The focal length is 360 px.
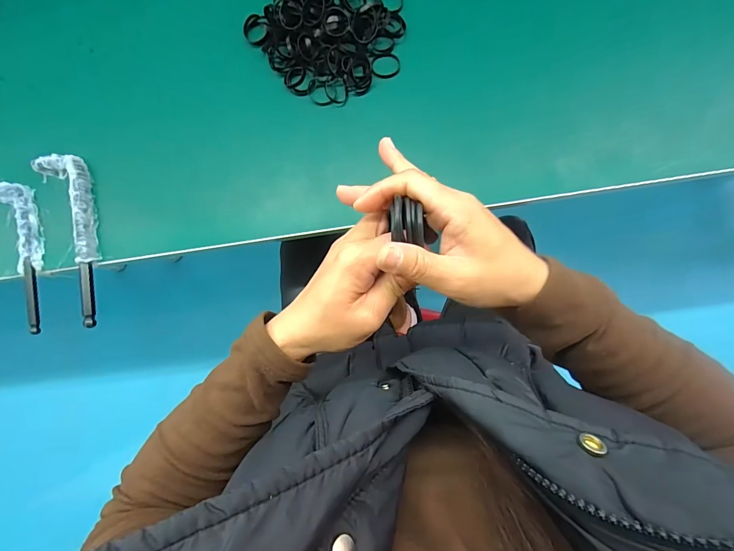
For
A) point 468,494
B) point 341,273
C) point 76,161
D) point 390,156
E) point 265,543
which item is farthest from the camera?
point 76,161

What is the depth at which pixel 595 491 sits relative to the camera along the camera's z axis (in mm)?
144

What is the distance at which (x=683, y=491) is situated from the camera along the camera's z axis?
14.0 cm

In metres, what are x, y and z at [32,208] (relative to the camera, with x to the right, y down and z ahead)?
(-0.348, -0.069, 0.374)

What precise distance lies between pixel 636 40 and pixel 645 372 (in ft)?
1.063

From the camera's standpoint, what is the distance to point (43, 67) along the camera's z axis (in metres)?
0.389

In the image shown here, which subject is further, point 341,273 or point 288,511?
point 341,273

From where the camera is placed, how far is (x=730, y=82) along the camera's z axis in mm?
345

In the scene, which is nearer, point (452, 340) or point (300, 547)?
point (300, 547)

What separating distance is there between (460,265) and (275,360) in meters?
0.140

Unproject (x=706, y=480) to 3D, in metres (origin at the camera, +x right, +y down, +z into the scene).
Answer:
(0.134, 0.081, 0.143)

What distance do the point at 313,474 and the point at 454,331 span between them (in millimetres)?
341

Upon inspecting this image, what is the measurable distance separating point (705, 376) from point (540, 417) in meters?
0.166

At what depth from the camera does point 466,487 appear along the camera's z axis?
18.4cm

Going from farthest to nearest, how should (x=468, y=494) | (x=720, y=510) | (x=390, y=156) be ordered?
(x=390, y=156), (x=468, y=494), (x=720, y=510)

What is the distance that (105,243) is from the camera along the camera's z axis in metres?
0.374

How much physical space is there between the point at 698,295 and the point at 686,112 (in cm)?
136.2

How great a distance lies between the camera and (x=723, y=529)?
0.129m

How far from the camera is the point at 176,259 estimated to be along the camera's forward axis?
1.124m

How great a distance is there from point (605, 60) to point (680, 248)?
1.167 m

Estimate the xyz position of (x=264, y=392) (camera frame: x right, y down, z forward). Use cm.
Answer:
(-7.4, 8.4, 26.0)

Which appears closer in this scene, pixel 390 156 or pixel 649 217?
pixel 390 156

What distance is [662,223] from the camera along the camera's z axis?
117.3cm
